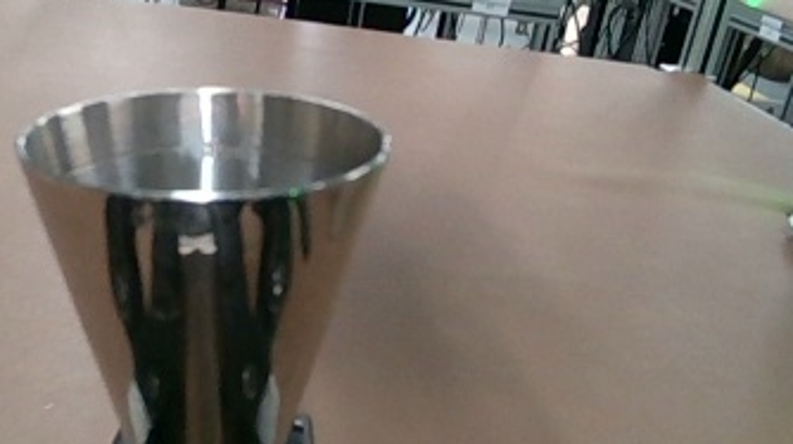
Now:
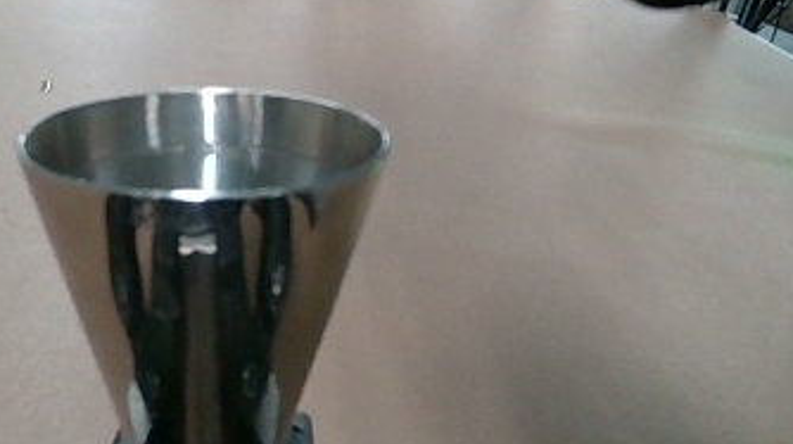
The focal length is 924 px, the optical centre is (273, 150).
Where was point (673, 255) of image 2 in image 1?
[668, 275]
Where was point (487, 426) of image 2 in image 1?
[546, 390]
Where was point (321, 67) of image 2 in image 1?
hidden
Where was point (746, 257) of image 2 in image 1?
[725, 276]
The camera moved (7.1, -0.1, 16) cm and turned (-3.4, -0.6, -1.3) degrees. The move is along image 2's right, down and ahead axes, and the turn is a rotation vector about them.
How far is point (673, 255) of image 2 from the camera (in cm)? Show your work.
Match in image 1: (668, 275)
Lens distortion: small
With the camera's turn undone = (668, 275) rotated by (3.4, 0.6, 1.3) degrees = (675, 229)
Disparity in y = 229 − 255 = -26 px
Pixels from centre = 229 − 150 = 79 px
Depth = (focal length × move down − pixels from centre × move ahead) / disparity = (924 × (-0.1) − 79 × 16) / (-26) = (-92.4 − 1264) / (-26) = -1356.4 / (-26) = 52.2 cm
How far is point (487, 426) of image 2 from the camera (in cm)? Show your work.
Match in image 1: (546, 390)
Lens distortion: small
With the camera's turn undone = (546, 390) rotated by (3.4, 0.6, 1.3) degrees = (548, 339)
Disparity in y = 339 − 426 = -87 px
Pixels from centre = 339 − 150 = 189 px
Depth = (focal length × move down − pixels from centre × move ahead) / disparity = (924 × (-0.1) − 189 × 16) / (-87) = (-92.4 − 3024) / (-87) = -3116.4 / (-87) = 35.8 cm
